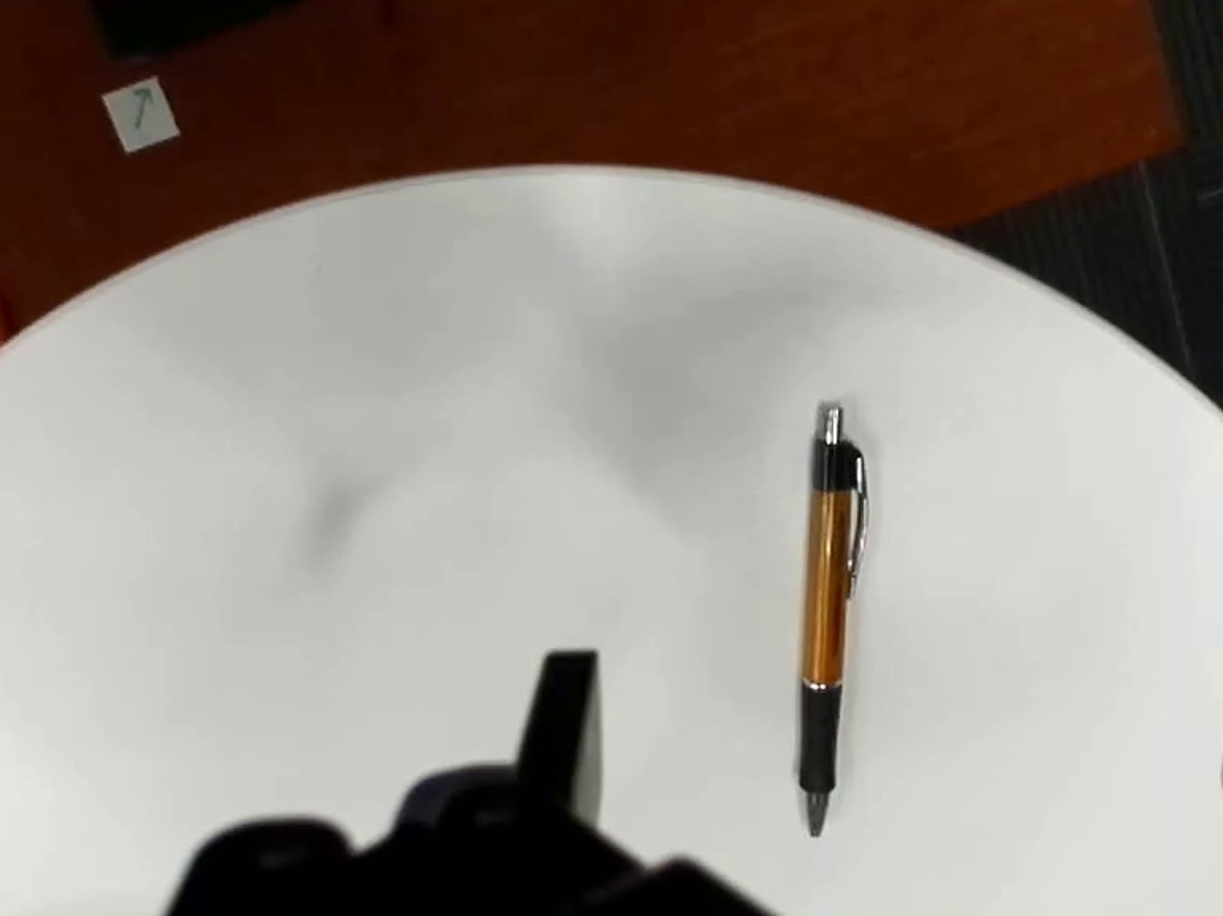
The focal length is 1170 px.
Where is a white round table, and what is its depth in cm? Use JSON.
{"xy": [189, 704], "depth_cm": 37.2}
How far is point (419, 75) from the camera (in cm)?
102.2
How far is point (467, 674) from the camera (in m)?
0.370
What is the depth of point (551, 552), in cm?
36.5
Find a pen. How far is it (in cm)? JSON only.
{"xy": [827, 597], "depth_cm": 37.9}
